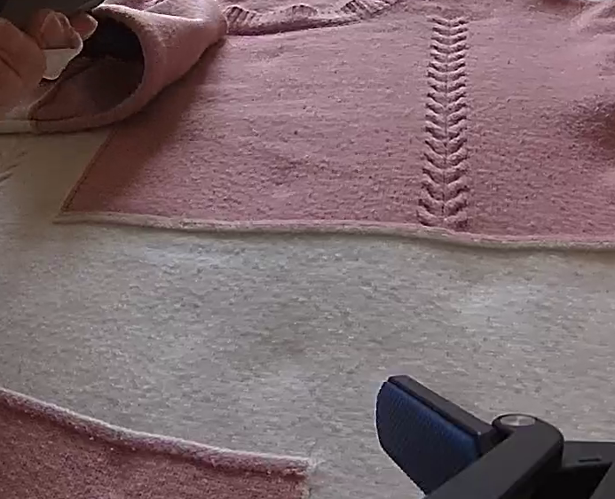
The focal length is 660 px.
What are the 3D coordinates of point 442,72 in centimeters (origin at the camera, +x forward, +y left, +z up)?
(34.7, -7.6, 9.4)

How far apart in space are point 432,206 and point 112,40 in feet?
0.62

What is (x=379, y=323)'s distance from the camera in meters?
0.23

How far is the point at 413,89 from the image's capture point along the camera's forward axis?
1.110 ft

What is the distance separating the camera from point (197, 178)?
304 millimetres

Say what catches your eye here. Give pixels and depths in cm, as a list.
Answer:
- knit sweater (368, 149): 30.3 cm

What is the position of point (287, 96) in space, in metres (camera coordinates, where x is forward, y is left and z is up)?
(0.345, 0.009, 0.081)

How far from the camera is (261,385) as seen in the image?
0.725 ft

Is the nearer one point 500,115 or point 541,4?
point 500,115

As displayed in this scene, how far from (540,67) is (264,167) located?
168 mm

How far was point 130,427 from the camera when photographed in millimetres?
210

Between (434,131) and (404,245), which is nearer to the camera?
(404,245)

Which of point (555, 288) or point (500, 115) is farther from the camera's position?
point (500, 115)

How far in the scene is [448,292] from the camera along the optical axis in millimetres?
241

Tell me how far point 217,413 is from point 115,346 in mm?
50

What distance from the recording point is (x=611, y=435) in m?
0.19

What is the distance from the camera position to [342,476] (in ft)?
0.64

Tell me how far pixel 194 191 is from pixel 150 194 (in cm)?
2.1
